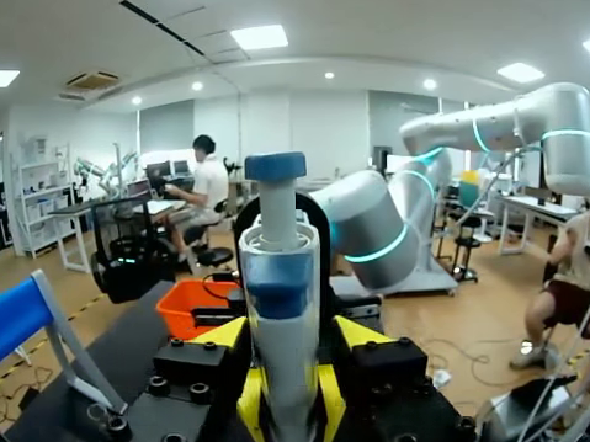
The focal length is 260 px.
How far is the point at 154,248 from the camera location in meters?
1.622

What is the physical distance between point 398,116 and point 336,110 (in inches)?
52.04

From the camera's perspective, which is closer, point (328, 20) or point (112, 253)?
point (112, 253)

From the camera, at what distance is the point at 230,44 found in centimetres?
273.7

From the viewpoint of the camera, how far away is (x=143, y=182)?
2125 mm

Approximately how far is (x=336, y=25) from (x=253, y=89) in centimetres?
292.4

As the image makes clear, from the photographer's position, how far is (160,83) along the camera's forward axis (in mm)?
3446

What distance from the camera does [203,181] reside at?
2450 mm

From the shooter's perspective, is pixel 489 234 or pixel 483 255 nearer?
pixel 483 255

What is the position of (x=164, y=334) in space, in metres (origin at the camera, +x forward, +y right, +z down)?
(0.535, -0.314, 0.277)

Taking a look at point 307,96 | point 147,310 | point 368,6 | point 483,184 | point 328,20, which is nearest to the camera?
point 147,310

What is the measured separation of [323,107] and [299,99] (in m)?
0.508

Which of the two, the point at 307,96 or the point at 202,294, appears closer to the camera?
the point at 202,294

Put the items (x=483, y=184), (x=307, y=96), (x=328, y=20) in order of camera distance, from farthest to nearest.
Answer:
1. (x=307, y=96)
2. (x=483, y=184)
3. (x=328, y=20)

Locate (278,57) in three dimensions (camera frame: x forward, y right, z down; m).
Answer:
(3.254, -0.215, -2.376)

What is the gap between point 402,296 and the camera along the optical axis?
2.059 metres

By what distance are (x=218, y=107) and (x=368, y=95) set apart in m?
3.199

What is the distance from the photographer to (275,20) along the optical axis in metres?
2.181

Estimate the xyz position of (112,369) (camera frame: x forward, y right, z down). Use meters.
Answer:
(0.383, -0.380, 0.316)

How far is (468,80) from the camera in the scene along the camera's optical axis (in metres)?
3.144

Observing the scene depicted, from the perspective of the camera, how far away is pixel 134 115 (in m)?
5.382

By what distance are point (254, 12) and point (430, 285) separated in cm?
306.8

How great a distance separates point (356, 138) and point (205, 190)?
3.641m
